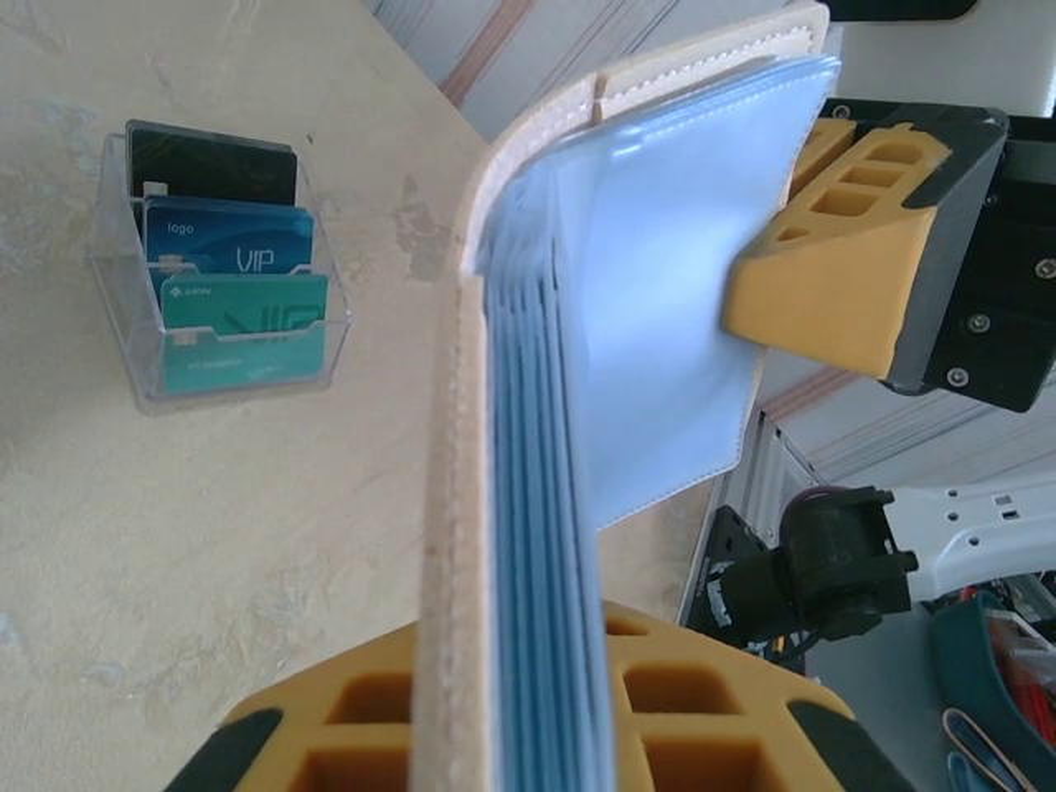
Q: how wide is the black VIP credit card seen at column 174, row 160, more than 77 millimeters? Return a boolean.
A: False
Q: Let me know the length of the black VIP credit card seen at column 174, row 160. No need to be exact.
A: Estimated 84 millimeters.
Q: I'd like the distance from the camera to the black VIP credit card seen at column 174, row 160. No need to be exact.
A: 313 millimeters.
